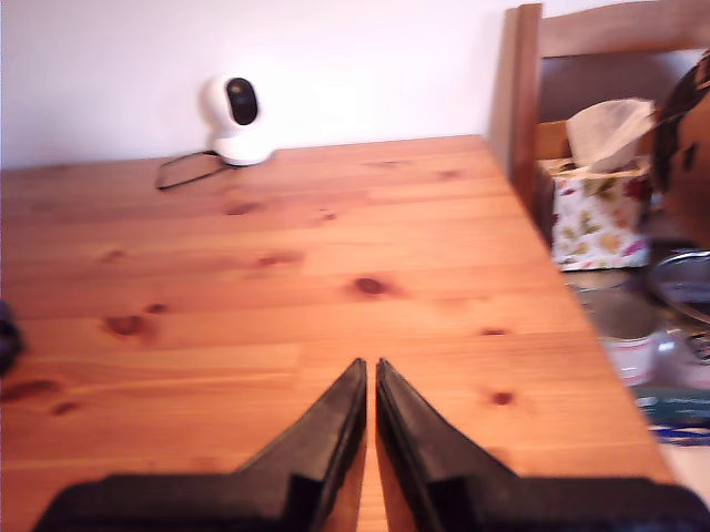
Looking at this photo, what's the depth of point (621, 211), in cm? Roughly 60.6 cm
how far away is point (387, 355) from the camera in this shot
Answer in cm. Roughly 35.0 cm
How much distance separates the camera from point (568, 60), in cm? Roughly 67.5 cm
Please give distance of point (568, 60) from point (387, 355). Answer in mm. Roughly 533 mm
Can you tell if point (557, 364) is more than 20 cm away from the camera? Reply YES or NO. YES
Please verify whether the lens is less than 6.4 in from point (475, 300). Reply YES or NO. NO
